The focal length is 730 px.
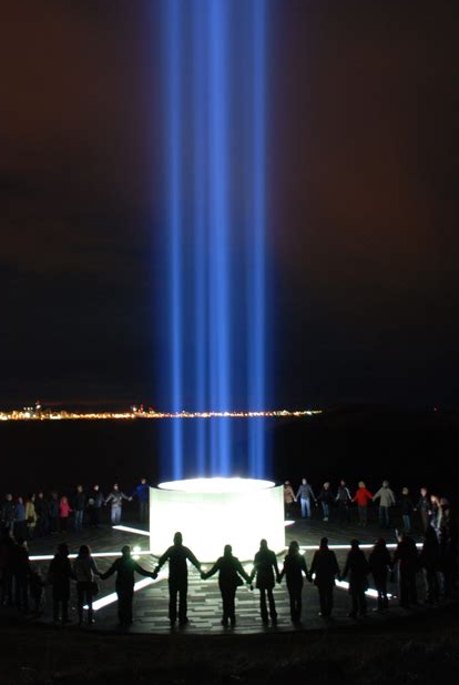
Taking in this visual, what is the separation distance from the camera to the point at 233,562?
1181 centimetres

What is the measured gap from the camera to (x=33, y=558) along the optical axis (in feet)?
59.0

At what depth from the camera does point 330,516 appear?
25.0 meters

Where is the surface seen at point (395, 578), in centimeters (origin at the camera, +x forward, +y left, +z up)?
(1521, -349, -497)

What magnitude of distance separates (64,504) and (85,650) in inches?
509

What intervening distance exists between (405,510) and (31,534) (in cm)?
1105

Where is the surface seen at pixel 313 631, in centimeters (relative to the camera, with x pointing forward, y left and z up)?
(1169, -136, -468)

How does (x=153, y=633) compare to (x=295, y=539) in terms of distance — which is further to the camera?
(x=295, y=539)

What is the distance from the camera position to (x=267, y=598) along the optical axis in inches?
527

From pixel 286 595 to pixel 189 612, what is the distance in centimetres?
219

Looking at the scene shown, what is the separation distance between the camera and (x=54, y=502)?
22360 millimetres

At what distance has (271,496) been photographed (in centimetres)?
1733

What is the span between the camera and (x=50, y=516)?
72.5 feet

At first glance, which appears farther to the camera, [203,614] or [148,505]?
[148,505]

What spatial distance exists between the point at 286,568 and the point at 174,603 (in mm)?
1943

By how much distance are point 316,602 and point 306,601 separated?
21 cm

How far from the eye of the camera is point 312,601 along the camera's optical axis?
13676 millimetres

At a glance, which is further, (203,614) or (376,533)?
(376,533)

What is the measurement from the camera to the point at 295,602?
1238 cm

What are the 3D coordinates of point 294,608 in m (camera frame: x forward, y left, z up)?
(12.26, -1.10, -4.53)

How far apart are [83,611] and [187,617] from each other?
1.99 meters

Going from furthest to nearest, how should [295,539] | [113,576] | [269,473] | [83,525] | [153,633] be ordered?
[269,473] > [83,525] > [295,539] > [113,576] > [153,633]

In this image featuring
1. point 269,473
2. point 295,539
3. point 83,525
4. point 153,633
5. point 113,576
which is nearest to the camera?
point 153,633
